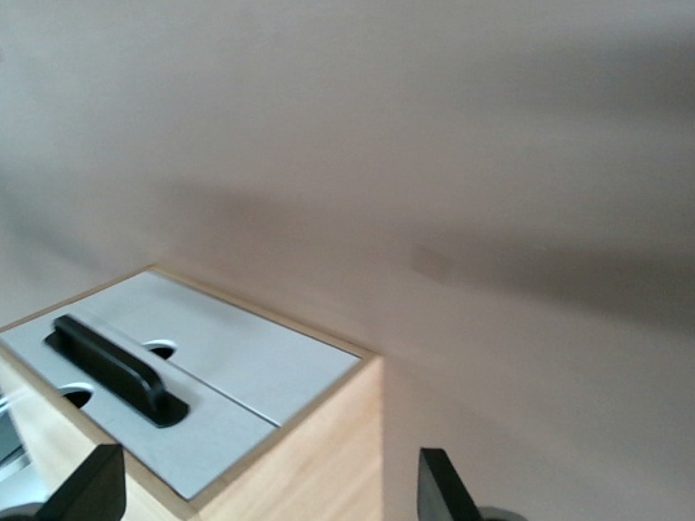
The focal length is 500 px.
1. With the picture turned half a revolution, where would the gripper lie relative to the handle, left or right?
left
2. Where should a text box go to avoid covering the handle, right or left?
right
